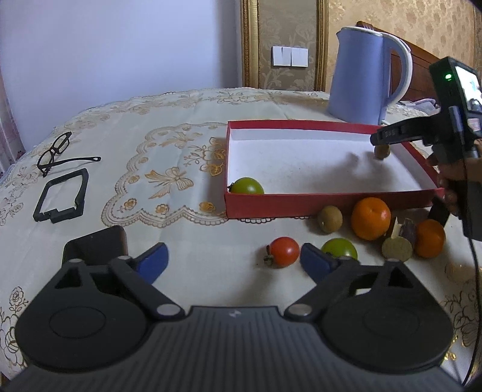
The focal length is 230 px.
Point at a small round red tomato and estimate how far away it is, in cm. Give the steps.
Pixel: (283, 251)
Edges: (278, 237), (291, 264)
Apparent size = sqrt((291 - 278)**2 + (264 - 237)**2) = 30 px
Physical size ~ 2.5 cm
Depth = focal length * physical size / apparent size = 230 * 2.5 / 30 = 19.2 cm
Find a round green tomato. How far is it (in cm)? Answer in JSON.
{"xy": [340, 248], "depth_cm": 16.2}
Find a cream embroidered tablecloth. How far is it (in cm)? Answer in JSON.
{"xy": [168, 145], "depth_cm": 36.9}
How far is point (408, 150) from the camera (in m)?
0.303
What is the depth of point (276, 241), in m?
0.181
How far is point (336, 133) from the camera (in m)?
0.360
